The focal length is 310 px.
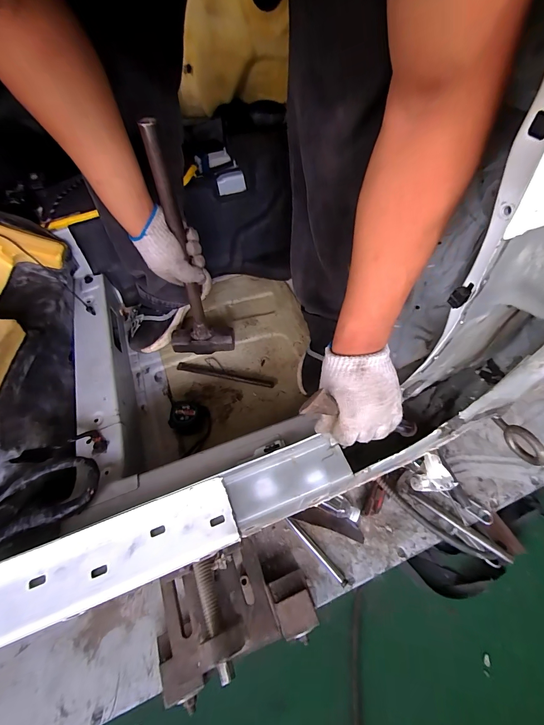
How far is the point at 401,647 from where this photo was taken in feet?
3.631

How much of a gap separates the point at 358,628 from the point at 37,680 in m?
0.938

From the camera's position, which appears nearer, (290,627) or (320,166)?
(320,166)

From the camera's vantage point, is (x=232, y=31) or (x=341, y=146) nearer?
(x=341, y=146)

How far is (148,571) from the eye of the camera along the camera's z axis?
1.346ft

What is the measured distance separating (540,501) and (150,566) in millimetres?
1522

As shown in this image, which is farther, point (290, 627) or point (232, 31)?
point (232, 31)

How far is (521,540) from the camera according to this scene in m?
1.236

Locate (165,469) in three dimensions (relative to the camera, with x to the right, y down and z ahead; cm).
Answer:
(-15.8, 15.8, 46.5)

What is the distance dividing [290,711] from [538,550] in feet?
3.473

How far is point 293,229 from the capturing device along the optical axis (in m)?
0.562

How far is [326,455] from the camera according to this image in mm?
479

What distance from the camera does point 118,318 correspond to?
2.524 ft

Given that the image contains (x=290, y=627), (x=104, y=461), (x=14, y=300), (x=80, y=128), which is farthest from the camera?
(x=290, y=627)

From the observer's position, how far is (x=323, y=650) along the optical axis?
1.104m

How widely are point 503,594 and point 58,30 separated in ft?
5.969

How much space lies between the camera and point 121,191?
1.407ft

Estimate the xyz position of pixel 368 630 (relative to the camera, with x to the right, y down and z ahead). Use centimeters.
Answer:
(33.8, 94.1, 110.5)

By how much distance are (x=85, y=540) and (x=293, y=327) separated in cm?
54.3

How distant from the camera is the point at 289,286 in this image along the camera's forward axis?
2.659ft

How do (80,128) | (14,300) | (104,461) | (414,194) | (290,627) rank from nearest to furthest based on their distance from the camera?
(414,194) → (80,128) → (104,461) → (14,300) → (290,627)

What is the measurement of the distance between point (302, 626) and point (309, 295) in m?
0.697

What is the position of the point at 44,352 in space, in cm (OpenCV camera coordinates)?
(-43.0, -2.0, 59.6)
